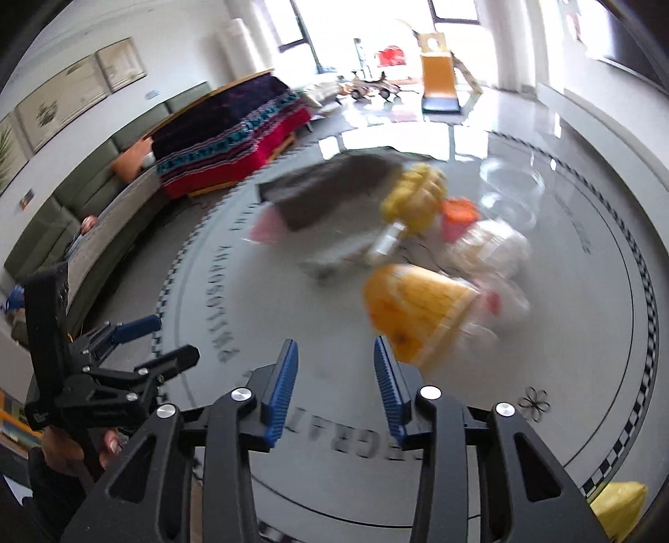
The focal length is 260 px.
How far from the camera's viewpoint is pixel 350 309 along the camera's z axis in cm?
25.2

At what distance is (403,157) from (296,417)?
321mm

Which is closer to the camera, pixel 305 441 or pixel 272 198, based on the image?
pixel 305 441

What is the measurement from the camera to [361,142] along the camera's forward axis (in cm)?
50.6

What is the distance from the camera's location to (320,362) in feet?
0.739

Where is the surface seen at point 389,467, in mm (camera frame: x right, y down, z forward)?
(41, 139, 154)

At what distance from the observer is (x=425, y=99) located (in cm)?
182.1

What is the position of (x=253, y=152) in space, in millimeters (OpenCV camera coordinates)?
(-466, -735, 1283)

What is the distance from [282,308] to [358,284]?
86mm

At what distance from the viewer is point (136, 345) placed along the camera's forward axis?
36.88 inches

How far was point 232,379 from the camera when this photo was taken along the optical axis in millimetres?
234

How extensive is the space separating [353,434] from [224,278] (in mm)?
262

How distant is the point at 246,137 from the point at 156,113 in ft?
5.799

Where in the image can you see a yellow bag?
(619,506)

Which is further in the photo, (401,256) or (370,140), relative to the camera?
(370,140)

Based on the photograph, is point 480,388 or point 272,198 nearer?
point 480,388

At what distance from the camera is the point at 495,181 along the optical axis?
0.320m

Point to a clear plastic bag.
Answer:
(489, 251)

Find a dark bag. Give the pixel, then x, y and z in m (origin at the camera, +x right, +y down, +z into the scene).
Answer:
[330, 188], at (-0.005, -0.112, 0.297)

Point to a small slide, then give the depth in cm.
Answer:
[439,84], 176.2 cm

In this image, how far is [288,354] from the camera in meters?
0.102
